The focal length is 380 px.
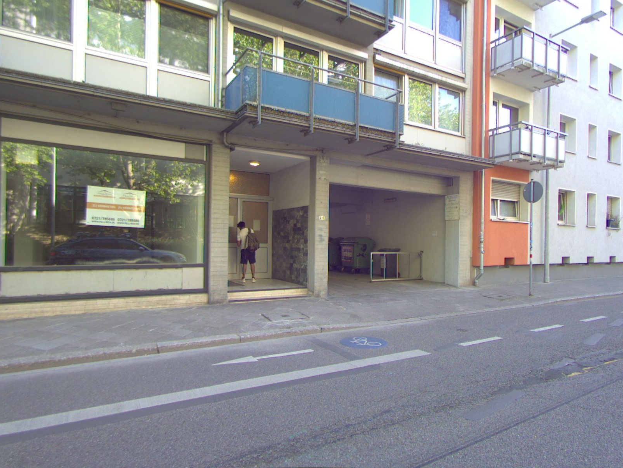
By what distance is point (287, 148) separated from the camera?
907 cm

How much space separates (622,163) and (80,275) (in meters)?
21.5

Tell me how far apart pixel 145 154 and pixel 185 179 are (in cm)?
199

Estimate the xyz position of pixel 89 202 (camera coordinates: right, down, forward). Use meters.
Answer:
(-4.12, -0.56, 7.15)

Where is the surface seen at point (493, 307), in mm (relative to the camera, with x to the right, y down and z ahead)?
(4290, 1668, 8979)

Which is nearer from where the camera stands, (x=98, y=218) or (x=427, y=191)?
(x=98, y=218)

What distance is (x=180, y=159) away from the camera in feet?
26.5

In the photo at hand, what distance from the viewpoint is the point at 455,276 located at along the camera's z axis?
12.1m

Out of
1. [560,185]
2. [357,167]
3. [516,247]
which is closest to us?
[357,167]

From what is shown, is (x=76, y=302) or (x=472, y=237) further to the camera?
(x=472, y=237)

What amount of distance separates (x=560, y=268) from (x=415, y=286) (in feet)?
26.3

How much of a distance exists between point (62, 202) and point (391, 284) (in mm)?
16404

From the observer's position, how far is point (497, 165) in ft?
41.9

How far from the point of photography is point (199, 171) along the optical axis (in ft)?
28.7

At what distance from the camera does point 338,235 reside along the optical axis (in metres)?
16.6

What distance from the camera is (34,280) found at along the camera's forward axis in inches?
265

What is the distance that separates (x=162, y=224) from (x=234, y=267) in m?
3.64

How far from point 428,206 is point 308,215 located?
219 inches

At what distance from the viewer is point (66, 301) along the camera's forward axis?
6.95 meters

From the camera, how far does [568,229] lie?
15121 millimetres

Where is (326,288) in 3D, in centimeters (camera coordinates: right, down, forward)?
(39, 139, 1017)

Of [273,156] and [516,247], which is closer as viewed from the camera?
[273,156]

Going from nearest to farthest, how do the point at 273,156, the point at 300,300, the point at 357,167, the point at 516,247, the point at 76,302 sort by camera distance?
1. the point at 76,302
2. the point at 300,300
3. the point at 273,156
4. the point at 357,167
5. the point at 516,247
